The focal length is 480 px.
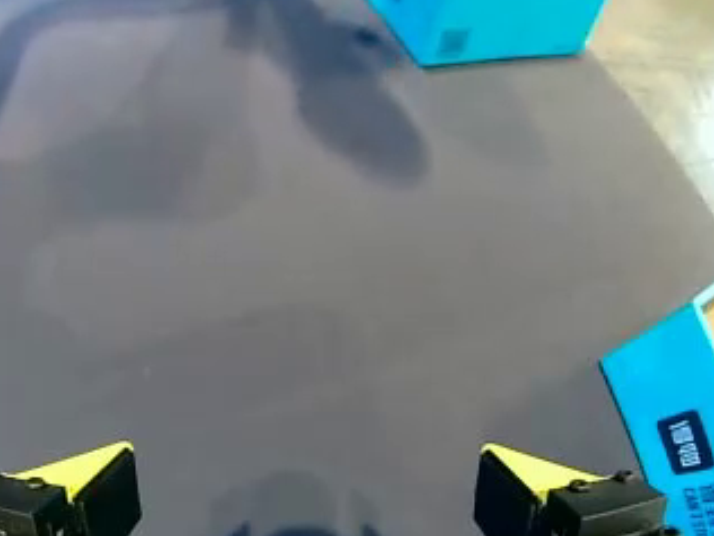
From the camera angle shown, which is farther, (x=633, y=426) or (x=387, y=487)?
(x=633, y=426)

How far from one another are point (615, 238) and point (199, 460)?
0.48m

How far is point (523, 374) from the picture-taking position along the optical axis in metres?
0.40

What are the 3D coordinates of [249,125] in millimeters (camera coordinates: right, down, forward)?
(-115, -157, 495)

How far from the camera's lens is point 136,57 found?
21.08 inches

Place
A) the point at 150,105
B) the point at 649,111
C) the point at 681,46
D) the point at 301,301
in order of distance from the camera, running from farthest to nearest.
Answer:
the point at 681,46 > the point at 649,111 > the point at 150,105 > the point at 301,301

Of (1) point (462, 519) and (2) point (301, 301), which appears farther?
(2) point (301, 301)

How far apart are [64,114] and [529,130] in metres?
0.57

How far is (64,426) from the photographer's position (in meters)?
0.33

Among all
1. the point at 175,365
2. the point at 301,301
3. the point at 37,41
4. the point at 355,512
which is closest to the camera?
the point at 355,512

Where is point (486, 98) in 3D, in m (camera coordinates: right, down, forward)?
(0.168, -0.214, 0.562)

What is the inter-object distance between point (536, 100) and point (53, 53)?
0.68 metres

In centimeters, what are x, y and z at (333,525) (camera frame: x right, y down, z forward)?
(-1.5, 19.8, 32.7)

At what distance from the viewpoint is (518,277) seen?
0.45 metres

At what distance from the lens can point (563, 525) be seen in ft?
0.24

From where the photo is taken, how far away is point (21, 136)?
0.46 meters

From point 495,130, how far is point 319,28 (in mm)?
275

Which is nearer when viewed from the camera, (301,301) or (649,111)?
(301,301)

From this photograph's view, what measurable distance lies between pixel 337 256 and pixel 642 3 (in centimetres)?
335.9

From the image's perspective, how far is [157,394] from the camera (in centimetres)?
35.5

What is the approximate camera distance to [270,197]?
1.492 feet

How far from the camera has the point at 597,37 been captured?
207.3 cm

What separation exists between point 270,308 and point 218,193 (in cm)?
13.4
